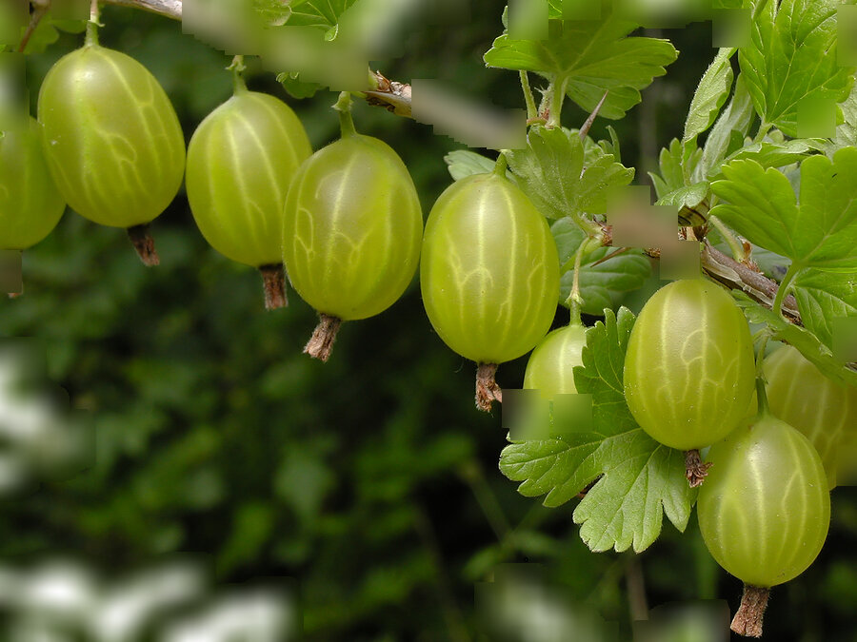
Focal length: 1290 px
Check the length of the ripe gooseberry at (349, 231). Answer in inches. 1.3 in.
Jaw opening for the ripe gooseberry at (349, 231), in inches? 0.6 in.
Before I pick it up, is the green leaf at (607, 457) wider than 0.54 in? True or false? True.
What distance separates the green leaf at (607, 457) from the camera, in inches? 6.3 in.
